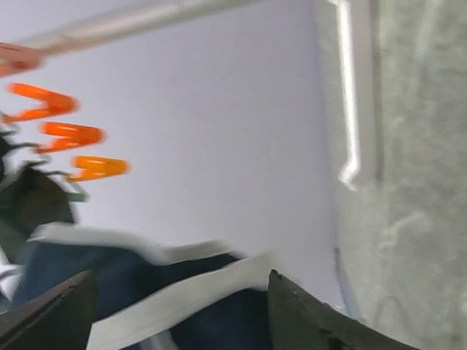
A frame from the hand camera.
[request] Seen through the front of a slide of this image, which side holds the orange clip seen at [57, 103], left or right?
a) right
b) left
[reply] b
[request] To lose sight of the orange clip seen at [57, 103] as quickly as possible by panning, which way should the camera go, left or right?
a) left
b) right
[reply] b
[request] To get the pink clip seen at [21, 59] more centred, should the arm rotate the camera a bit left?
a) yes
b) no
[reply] a
